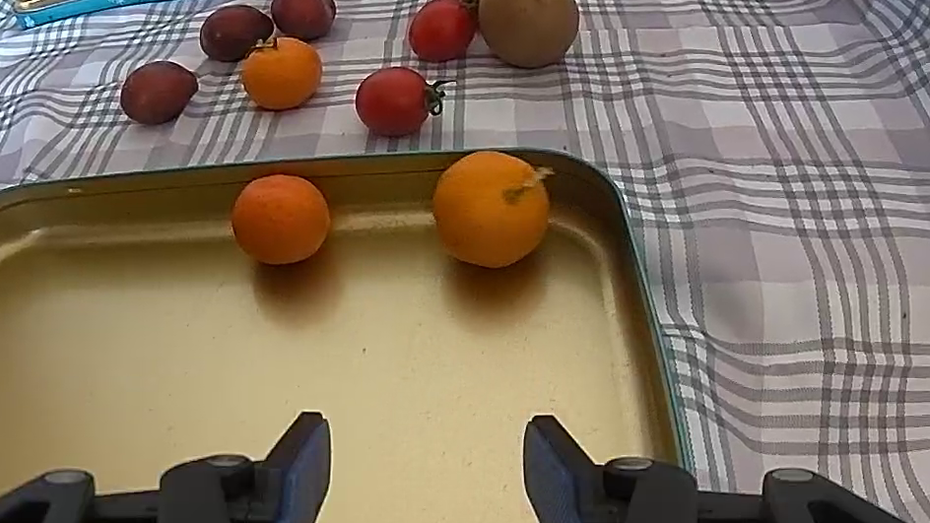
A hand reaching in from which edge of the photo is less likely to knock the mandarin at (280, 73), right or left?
right

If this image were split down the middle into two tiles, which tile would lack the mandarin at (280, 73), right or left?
right

